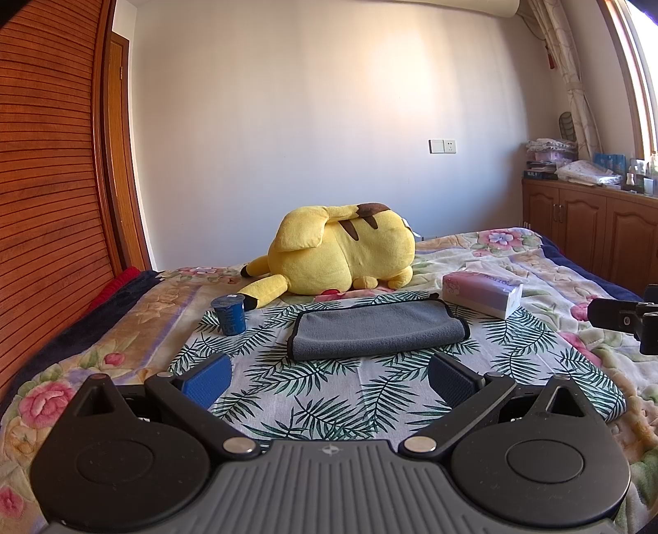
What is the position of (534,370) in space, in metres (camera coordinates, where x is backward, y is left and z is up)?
(-0.363, -0.295, -0.125)

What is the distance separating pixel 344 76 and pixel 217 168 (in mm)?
923

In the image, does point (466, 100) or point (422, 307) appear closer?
point (422, 307)

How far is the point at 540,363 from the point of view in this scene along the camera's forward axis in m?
0.372

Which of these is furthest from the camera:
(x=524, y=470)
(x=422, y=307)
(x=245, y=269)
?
(x=245, y=269)

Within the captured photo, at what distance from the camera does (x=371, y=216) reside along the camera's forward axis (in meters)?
0.783

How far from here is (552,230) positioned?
1456mm

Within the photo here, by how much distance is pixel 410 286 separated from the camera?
780mm

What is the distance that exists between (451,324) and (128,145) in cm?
204.2

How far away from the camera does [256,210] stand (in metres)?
1.736

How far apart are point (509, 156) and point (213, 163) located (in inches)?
73.38

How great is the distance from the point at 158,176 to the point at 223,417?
1.808 m

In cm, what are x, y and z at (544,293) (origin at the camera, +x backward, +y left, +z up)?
(-61.9, -51.8, -2.2)

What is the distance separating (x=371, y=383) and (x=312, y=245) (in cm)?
41.2

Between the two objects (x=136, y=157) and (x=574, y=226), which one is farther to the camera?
(x=136, y=157)

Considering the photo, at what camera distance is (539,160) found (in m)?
1.476

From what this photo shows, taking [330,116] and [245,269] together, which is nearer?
[245,269]

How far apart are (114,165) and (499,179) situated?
2.380m

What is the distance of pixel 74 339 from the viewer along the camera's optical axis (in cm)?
49.2

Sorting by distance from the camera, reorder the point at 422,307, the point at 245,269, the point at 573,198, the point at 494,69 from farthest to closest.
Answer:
1. the point at 494,69
2. the point at 573,198
3. the point at 245,269
4. the point at 422,307

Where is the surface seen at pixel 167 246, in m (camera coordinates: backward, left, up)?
(-1.791, 1.078, 0.250)

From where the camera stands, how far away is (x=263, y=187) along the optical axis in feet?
5.538

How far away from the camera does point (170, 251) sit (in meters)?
1.802
